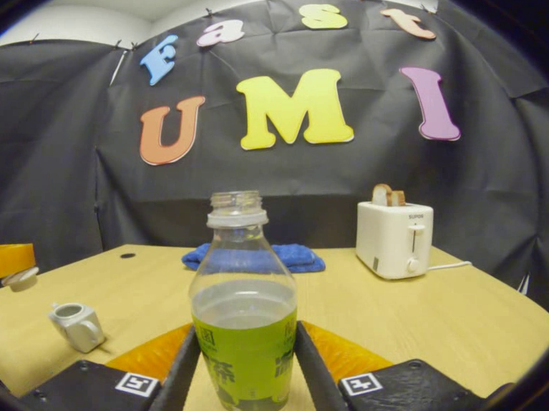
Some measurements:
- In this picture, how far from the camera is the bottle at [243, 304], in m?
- 0.097m
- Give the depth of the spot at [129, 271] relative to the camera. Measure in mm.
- 465mm
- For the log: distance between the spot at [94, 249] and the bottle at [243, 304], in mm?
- 1023mm
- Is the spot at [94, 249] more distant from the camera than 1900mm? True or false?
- False
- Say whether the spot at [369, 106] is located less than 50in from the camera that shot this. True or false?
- True
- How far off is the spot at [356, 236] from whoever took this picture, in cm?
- 60.7cm
